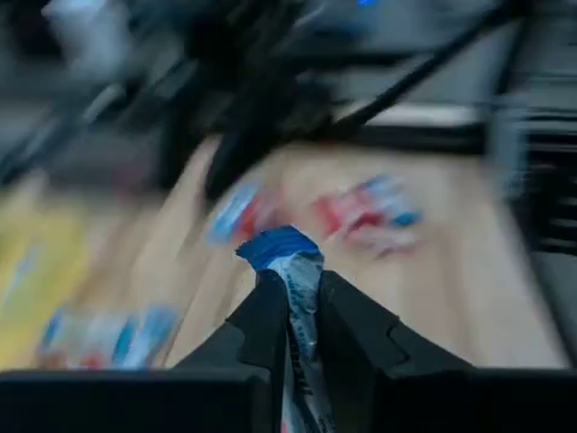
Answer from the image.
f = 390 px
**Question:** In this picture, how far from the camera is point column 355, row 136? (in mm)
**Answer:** 663

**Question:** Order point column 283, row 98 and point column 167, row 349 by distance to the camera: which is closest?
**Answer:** point column 283, row 98

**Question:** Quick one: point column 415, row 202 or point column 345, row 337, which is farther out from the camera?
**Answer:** point column 415, row 202

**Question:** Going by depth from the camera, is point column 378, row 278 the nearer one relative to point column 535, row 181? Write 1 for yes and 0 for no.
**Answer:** 1

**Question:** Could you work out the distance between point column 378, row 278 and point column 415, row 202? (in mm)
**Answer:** 159

